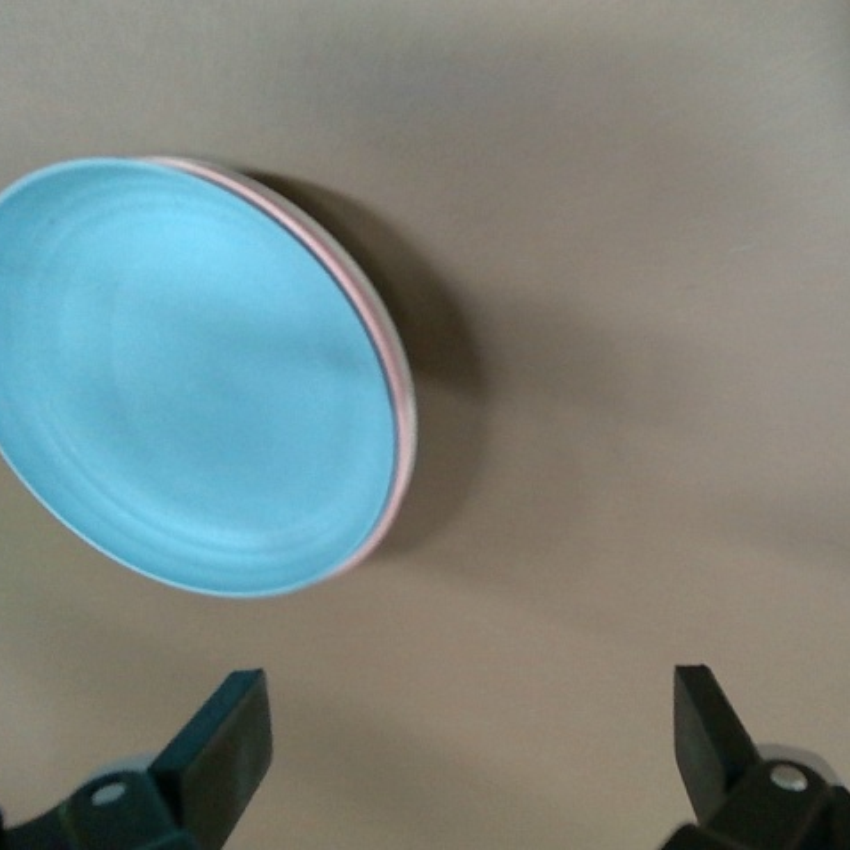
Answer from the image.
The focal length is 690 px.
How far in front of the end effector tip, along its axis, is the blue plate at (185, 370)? 16.7 cm
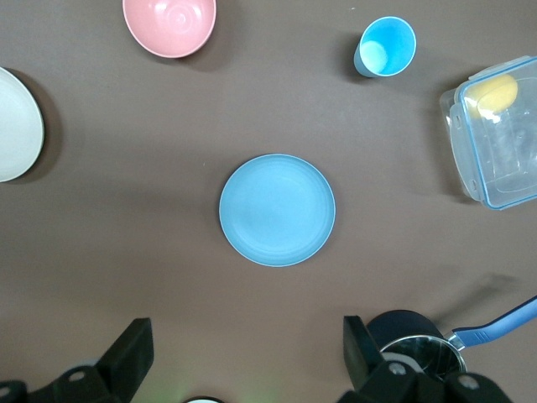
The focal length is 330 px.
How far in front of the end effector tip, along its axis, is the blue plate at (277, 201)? 41.8 cm
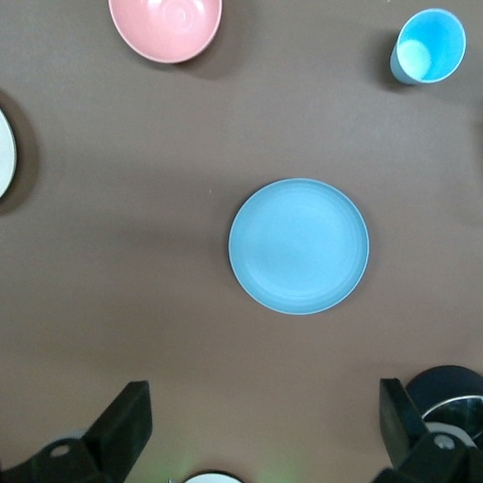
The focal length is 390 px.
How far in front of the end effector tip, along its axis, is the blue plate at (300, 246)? 41.6 cm
